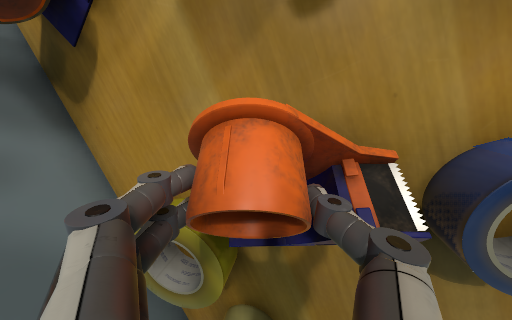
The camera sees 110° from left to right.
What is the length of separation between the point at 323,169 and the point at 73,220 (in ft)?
0.502

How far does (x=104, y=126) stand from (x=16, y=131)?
77 millimetres

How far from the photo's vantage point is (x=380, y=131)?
16.3 centimetres

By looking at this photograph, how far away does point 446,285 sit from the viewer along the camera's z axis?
18.8 centimetres

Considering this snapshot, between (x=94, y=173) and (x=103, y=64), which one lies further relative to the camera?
(x=94, y=173)

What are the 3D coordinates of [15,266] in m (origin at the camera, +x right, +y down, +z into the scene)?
(-0.231, 0.102, 0.174)

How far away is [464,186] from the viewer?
0.133 m

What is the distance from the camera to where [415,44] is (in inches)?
5.51

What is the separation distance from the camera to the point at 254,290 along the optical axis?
25.7 centimetres

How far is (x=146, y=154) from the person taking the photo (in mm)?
235

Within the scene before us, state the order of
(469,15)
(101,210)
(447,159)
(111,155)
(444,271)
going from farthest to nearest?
1. (111,155)
2. (444,271)
3. (447,159)
4. (469,15)
5. (101,210)

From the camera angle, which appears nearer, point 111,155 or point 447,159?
point 447,159

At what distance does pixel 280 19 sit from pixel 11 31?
1.079 feet

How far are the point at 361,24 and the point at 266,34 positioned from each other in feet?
0.253

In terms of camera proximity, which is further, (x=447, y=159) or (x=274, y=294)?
(x=274, y=294)

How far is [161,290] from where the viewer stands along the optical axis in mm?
231

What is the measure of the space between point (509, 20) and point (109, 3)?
0.341 m

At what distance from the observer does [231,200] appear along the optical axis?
0.079 metres

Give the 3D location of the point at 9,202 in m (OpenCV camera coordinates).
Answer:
(-0.248, 0.043, 0.182)

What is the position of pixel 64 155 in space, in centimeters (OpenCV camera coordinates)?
(-24.6, -0.6, 23.2)

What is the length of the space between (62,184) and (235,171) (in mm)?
266

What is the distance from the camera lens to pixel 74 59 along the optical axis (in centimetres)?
22.0

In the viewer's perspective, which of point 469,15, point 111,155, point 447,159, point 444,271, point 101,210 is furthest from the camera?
point 111,155
